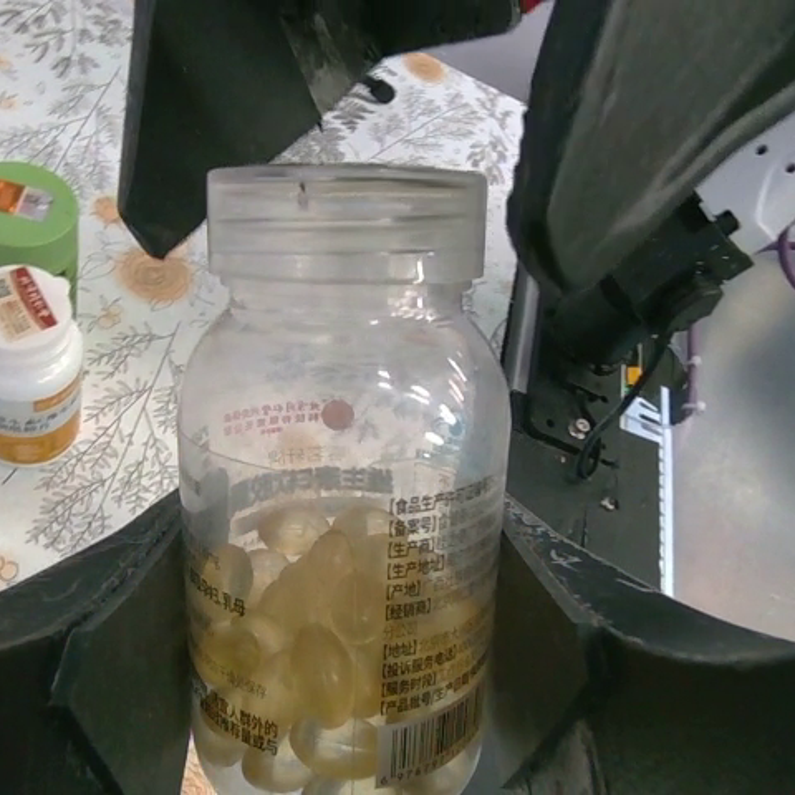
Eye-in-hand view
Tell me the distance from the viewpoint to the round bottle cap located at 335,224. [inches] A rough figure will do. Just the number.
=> 3
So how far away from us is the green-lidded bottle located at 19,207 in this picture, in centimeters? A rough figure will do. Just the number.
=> 31
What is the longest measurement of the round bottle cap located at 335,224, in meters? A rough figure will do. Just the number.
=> 0.04
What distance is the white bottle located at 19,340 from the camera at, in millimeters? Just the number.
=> 275
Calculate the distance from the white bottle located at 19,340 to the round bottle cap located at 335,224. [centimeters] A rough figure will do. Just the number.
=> 23
